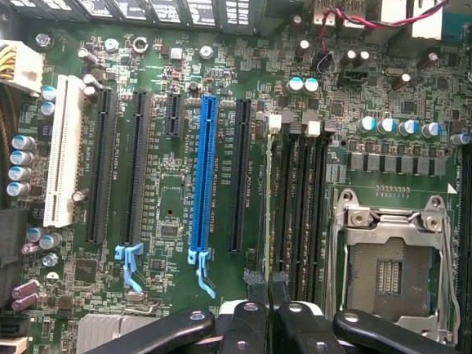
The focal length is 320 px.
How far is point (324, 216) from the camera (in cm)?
19.6
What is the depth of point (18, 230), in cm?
18.0
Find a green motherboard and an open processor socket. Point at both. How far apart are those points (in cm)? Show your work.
Green motherboard: pixel (160, 68), depth ≈ 19.8 cm
Open processor socket: pixel (389, 264), depth ≈ 19.4 cm
Difference across the image ≈ 18.5 cm
Depth difference = 19.8 − 19.4 = 0.4 cm
Straight-line distance = √(difference across the image² + depth difference²) = √(18.5² + 0.4²) = 18.5 cm
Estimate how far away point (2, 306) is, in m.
0.19
